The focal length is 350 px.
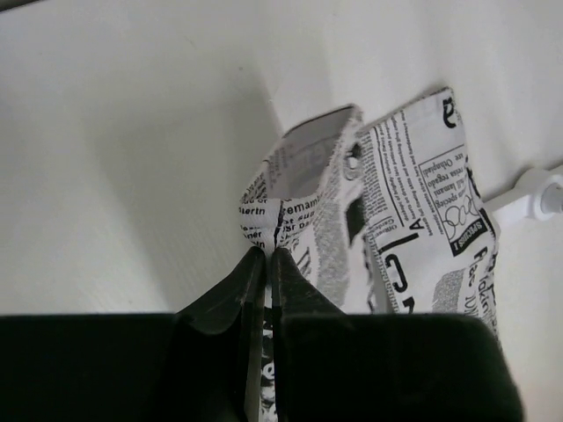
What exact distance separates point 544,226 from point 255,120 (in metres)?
0.410

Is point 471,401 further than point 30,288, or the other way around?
point 30,288

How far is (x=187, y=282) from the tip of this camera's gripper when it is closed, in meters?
0.140

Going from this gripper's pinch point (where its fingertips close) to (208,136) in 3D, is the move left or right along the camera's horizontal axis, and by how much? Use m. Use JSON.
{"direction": "left", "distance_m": 0.049}

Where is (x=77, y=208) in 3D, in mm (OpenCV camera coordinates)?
(-136, -5, 225)

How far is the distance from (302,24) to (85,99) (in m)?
0.160

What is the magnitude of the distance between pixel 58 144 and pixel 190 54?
0.103 meters

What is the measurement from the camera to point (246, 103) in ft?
0.829

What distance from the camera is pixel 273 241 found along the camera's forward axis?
14.0 centimetres

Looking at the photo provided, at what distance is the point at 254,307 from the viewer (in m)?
0.092

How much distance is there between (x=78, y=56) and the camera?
20.7cm

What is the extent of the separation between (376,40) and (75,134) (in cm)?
23.9

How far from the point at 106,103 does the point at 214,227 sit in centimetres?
11.0

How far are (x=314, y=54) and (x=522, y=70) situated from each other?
9.75 inches

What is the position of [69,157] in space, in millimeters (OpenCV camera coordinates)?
(-137, -37, 217)

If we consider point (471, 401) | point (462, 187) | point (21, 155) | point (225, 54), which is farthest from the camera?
point (462, 187)

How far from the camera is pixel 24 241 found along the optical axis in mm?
218

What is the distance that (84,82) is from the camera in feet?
0.694

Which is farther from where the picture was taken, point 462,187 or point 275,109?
point 462,187

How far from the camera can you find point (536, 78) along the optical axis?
369 millimetres

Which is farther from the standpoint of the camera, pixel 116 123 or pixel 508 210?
pixel 508 210

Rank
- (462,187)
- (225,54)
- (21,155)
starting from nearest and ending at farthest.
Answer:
(21,155), (225,54), (462,187)

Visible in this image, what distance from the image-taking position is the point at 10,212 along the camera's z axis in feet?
0.695

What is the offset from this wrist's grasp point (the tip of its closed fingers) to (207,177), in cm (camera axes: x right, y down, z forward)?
(-5.1, -4.5, 10.4)

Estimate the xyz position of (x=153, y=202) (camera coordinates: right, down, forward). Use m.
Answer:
(-0.092, -0.009, 0.243)

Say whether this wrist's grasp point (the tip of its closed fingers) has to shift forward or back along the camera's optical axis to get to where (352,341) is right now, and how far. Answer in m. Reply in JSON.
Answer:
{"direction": "back", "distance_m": 0.117}

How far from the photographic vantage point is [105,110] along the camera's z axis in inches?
8.62
